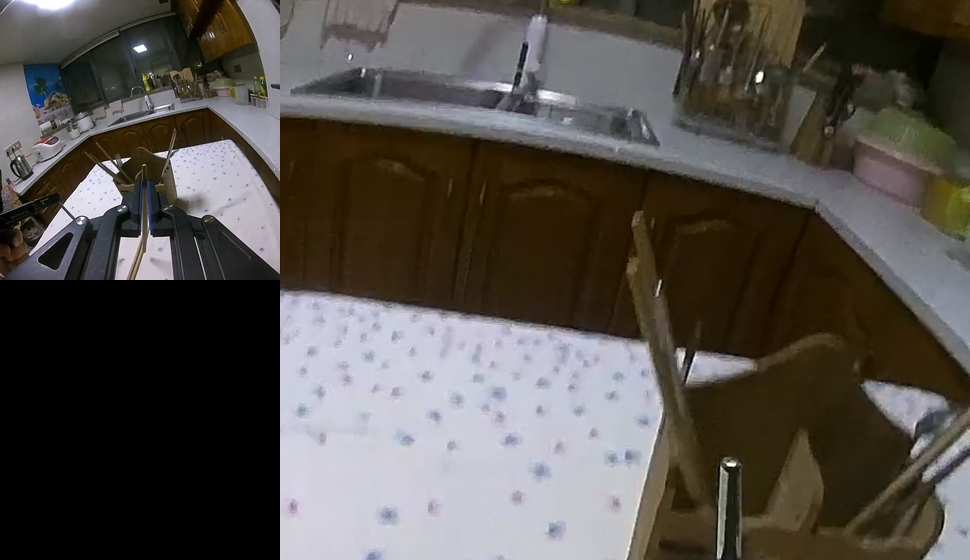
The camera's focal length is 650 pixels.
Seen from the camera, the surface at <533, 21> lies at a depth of 157 centimeters.
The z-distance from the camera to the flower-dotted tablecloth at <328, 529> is 36 centimeters.
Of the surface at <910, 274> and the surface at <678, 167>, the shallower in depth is the surface at <910, 274>.
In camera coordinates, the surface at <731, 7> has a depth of 153 centimeters.
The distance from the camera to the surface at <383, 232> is 132 centimeters.
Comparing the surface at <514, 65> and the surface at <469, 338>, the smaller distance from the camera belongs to the surface at <469, 338>.
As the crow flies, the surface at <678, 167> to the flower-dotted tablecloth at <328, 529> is 107 centimeters.
